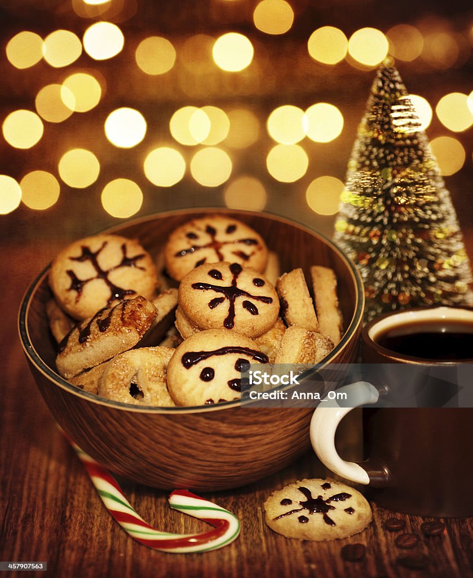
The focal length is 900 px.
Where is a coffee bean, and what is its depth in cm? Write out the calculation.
Pixel: (413, 561)
Edges: (396, 560), (428, 561)
Span in pixels = sqrt((428 - 396)^2 + (561 - 560)^2) = 32 px
Physical span ≈ 1.4 cm
Distance from the camera = focal length * physical span / span in pixels = 900 * 1.4 / 32 = 39.4 cm
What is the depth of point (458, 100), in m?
0.529
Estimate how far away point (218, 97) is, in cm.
58.3
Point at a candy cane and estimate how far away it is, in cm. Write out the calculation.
Pixel: (176, 502)
Edges: (66, 436), (230, 542)
Span in pixels = sqrt((230 - 66)^2 + (542 - 436)^2) = 195 px
Physical span ≈ 8.8 cm
Distance from the camera = focal length * physical span / span in pixels = 900 * 8.8 / 195 = 40.6 cm
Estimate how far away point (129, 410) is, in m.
0.376
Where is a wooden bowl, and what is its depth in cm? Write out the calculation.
Pixel: (198, 428)
Edges: (78, 444), (360, 285)
Span in pixels = sqrt((360 - 78)^2 + (444 - 285)^2) = 324 px
Physical span ≈ 14.3 cm
Distance from the camera = focal length * physical span / span in pixels = 900 * 14.3 / 324 = 39.7 cm
